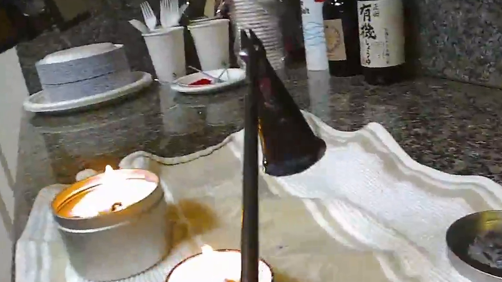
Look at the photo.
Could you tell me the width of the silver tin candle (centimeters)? 7.6
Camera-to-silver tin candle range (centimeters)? 28.9
